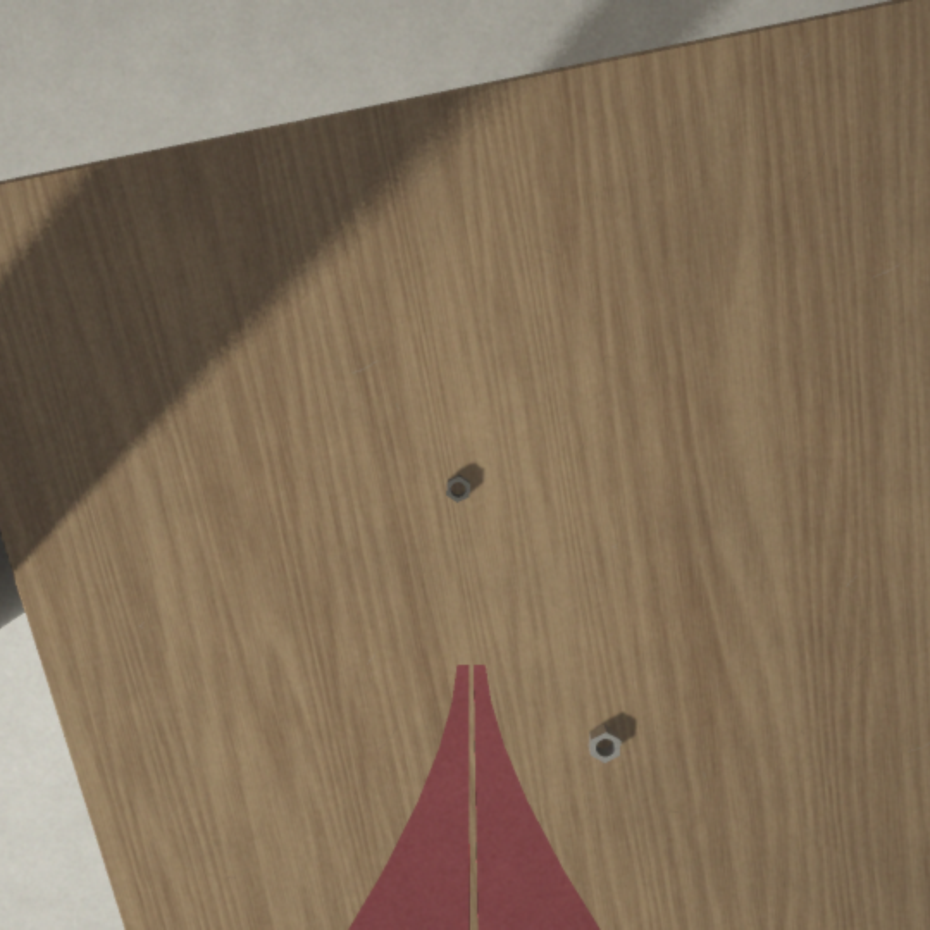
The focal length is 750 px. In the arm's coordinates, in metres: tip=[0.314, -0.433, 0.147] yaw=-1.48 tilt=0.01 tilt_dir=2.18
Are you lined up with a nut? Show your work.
Nut: pixel (458, 496)
Where the gripper would land: (473, 499)
Offset right in the image ~ -0.006 m
Offset up in the image ~ 0.003 m
Image right, in the arm's axes = (cos(yaw), sin(yaw)) = (cos(-1.48), sin(-1.48)) = (0.091, -0.996)
Image up, in the arm's axes = (-sin(yaw), cos(yaw)) = (0.996, 0.091)
Move = offset right * image right + offset up * image up = -0.006 * (0.091, -0.996) + 0.003 * (0.996, 0.091) = (0.002, 0.006) m
Target = tip + move = (0.314, -0.433) + (0.002, 0.006) = (0.316, -0.427) m
Distance to move = sqrt(0.002**2 + 0.006**2) = 0.006 m
Lined up (within 0.02 m)? 0.006 < 0.02, so yes
